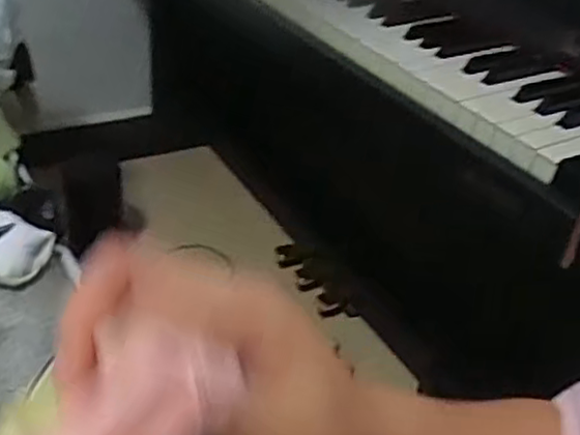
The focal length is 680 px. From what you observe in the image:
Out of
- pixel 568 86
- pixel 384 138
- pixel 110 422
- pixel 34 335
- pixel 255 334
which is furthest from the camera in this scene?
pixel 384 138

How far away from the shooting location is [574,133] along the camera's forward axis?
1.987ft

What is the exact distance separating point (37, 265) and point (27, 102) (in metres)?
1.13

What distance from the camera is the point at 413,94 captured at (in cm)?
69.5

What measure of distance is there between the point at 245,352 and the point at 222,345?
1.5 cm

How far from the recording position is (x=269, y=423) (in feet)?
0.77

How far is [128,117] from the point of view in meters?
1.84

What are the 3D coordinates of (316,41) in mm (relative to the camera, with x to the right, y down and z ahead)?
(29, -200, 793)

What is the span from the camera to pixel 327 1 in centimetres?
84.1

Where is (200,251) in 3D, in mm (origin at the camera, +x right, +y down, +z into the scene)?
(-201, 76, 1513)

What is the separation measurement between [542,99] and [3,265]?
20.50 inches

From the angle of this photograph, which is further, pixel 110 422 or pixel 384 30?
pixel 384 30

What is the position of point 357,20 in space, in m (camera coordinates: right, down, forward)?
(0.074, -0.219, 0.778)

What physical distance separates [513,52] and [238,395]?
0.59 metres

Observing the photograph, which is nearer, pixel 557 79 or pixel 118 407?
pixel 118 407

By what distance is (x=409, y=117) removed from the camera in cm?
69.5

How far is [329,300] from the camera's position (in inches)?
54.89

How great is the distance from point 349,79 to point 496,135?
19.9cm

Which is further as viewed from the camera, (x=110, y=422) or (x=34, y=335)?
(x=34, y=335)

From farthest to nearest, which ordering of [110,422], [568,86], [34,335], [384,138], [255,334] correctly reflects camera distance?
[384,138], [568,86], [34,335], [255,334], [110,422]

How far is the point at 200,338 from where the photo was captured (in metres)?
0.22

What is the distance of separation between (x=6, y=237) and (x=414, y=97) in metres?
0.43

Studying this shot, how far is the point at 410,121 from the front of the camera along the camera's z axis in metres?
0.70
